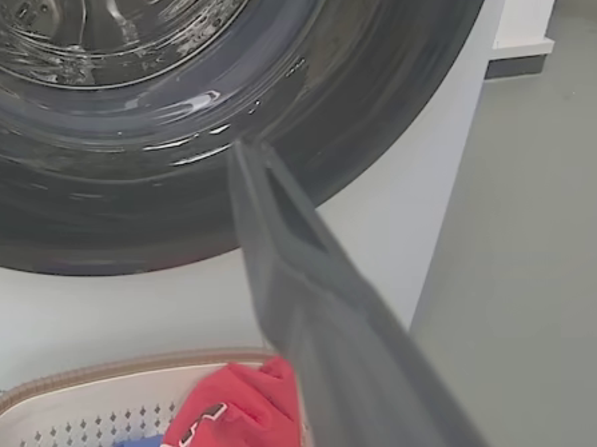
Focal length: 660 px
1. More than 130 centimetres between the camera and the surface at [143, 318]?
no
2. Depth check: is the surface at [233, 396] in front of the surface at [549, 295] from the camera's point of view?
yes
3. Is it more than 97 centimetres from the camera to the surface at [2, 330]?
no
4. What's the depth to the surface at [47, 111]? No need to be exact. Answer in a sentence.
The distance from the camera to the surface at [47, 111] comes out to 46 centimetres.
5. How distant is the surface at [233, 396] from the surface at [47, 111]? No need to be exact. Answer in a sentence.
distance from the surface at [47, 111] to the surface at [233, 396] is roughly 27 centimetres
